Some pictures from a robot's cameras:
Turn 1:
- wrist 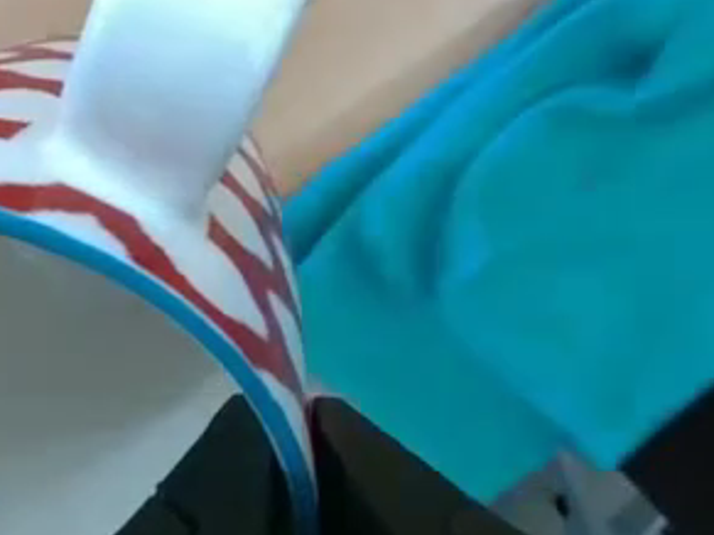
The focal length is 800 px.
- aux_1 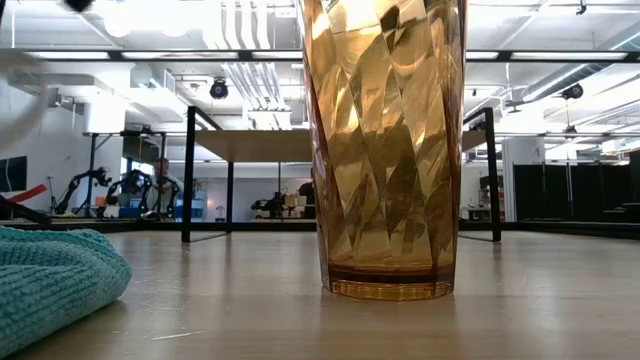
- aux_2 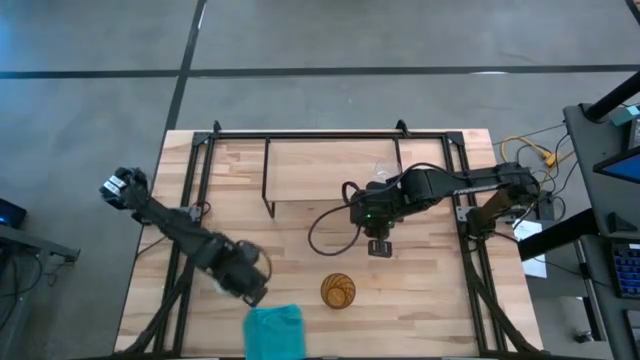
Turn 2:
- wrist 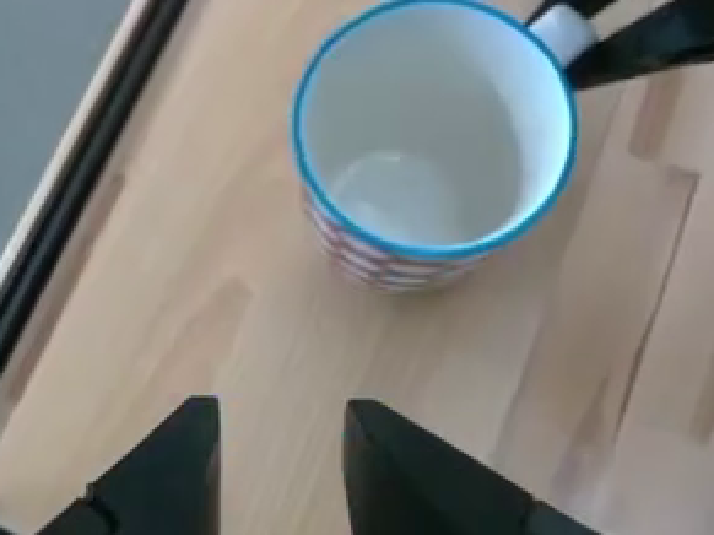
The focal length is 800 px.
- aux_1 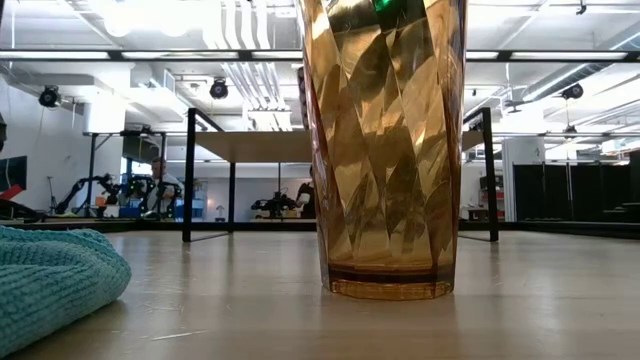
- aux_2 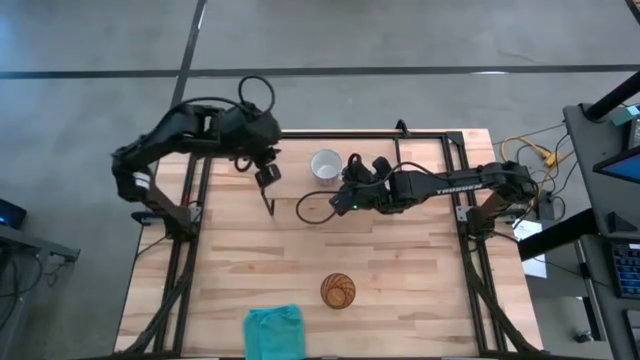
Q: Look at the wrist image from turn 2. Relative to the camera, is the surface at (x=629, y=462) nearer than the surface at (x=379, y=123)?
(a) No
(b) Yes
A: (a)
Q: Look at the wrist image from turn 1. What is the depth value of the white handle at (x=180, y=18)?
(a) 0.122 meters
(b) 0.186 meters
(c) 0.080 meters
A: (c)
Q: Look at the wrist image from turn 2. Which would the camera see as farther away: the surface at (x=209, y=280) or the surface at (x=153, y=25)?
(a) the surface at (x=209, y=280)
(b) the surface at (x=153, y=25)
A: (b)
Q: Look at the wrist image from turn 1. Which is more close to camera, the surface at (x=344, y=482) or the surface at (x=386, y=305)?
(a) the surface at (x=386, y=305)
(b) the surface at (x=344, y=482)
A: (b)
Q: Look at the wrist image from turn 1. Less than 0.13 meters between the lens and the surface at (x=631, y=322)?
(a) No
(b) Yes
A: (a)
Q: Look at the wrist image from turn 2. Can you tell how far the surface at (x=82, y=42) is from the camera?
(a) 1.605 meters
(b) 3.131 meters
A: (a)
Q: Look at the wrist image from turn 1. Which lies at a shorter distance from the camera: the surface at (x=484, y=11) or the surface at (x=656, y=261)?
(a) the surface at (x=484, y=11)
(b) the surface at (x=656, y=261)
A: (a)
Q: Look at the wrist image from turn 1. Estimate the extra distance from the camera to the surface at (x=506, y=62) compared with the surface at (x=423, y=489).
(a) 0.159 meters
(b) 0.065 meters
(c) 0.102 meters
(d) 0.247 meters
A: (a)
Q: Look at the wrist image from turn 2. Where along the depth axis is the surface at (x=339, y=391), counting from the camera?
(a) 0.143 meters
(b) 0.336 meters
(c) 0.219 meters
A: (b)
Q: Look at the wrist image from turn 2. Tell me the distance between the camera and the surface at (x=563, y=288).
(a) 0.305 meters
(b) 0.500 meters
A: (b)
